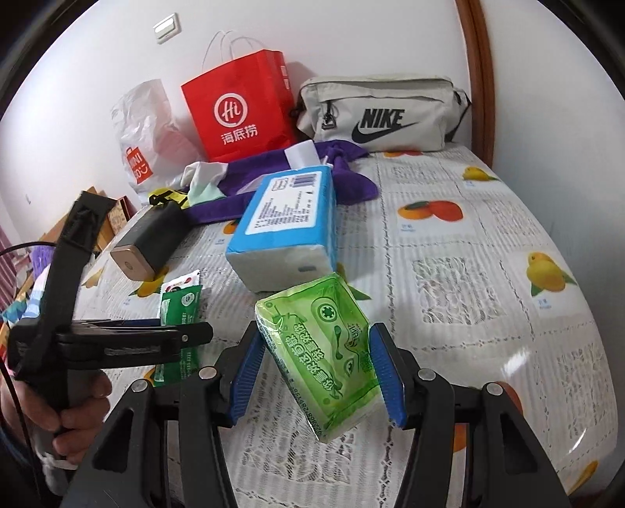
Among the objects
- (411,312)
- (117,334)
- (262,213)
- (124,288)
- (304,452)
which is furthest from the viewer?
(124,288)

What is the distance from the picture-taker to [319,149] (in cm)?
45.5

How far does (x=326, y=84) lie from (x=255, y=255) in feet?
1.39

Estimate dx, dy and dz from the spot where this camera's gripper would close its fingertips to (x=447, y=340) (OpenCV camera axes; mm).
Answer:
(96, 20, 27)

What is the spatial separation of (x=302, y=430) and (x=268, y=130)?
539 millimetres

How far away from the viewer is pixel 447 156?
411mm

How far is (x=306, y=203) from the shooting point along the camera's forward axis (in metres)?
0.23

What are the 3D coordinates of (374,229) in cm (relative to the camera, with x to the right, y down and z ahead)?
(6.5, -4.2, 27.0)

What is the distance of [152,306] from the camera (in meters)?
0.25

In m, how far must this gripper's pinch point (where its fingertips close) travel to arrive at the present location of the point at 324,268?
0.08

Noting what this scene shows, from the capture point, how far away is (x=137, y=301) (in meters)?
0.26

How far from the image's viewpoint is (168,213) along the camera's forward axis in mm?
317

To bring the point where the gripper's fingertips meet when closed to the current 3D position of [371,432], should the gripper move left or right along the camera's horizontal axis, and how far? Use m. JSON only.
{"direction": "right", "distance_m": 0.033}

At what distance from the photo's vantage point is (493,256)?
202mm

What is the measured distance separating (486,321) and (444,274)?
0.06 meters

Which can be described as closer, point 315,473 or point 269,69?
point 315,473

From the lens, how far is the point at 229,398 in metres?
0.07

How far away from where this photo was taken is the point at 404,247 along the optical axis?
0.780 ft

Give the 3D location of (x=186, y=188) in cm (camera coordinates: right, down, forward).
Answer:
(-28.4, -16.9, 44.8)

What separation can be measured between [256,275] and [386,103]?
1.383ft

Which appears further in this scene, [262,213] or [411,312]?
[262,213]

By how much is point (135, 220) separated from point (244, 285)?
51.3cm

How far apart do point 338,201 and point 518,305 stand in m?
0.26

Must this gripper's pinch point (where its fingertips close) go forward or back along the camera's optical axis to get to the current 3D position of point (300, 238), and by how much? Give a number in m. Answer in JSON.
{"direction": "forward", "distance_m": 0.061}

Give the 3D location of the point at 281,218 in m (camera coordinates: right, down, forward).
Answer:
(-0.033, -0.043, 0.214)

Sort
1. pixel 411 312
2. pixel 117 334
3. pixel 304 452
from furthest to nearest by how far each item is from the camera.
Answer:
pixel 411 312 → pixel 304 452 → pixel 117 334

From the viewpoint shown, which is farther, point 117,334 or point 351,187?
point 351,187
